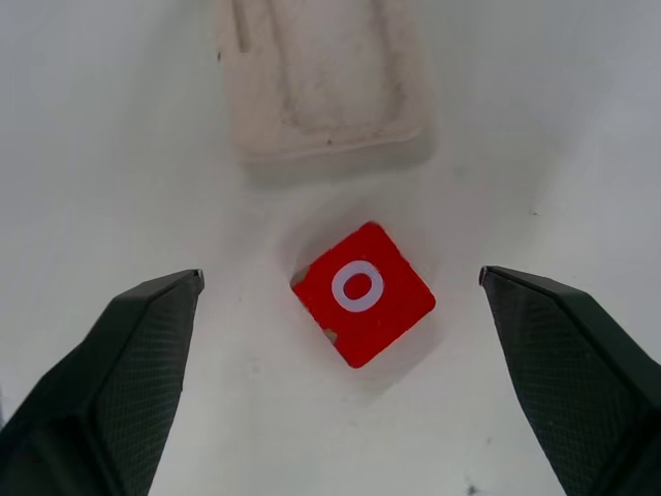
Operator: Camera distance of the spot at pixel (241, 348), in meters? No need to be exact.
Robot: about 0.14 m
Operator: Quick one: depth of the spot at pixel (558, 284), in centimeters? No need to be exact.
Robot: about 8 cm
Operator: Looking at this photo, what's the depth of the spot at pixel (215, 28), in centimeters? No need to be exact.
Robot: about 14 cm
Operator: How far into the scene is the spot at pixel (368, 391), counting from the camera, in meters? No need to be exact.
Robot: about 0.14 m
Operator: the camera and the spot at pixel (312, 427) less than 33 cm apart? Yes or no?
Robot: yes
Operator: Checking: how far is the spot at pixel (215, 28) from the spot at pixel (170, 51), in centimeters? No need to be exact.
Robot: about 2 cm
